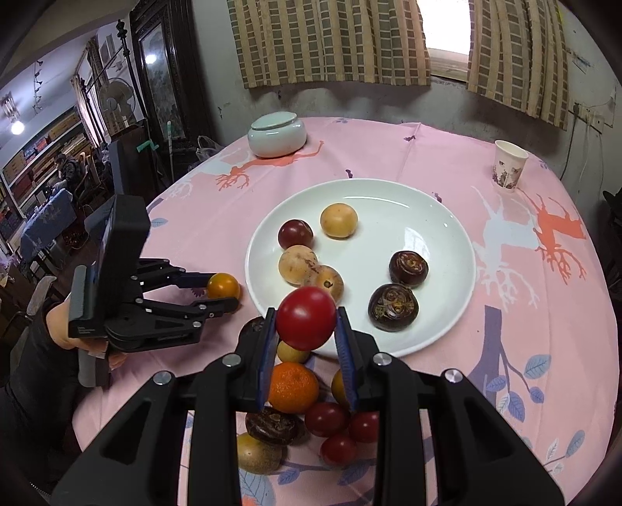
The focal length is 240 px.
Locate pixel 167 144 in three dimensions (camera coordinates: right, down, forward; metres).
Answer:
(-1.000, -0.783, 1.357)

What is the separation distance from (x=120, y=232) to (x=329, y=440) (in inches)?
8.09

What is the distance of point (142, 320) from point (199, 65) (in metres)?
1.622

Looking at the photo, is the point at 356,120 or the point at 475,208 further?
the point at 356,120

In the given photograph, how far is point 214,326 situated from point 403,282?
207mm

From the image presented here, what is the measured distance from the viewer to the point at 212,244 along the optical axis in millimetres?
336

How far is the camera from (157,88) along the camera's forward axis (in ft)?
3.528

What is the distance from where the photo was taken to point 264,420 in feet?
0.467

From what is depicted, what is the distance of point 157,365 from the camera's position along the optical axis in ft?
0.695

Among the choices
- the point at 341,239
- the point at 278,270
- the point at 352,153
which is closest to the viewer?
the point at 278,270

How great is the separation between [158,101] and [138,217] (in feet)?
5.612

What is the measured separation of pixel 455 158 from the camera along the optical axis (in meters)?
0.407

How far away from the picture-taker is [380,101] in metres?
0.888

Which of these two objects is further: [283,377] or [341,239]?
[341,239]

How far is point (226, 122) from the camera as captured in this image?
133.4 cm

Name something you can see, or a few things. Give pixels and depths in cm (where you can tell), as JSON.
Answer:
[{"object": "white plate", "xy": [428, 234], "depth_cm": 27.3}, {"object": "red tomato", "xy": [307, 317], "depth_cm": 10.4}, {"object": "orange-yellow fruit", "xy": [222, 285], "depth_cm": 24.4}, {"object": "pale green lidded jar", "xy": [277, 134], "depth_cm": 47.0}, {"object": "paper cup", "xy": [508, 167]}]

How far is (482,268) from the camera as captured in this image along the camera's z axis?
0.236 m

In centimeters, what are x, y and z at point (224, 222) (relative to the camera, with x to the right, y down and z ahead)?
(-13.4, -5.1, 36.5)
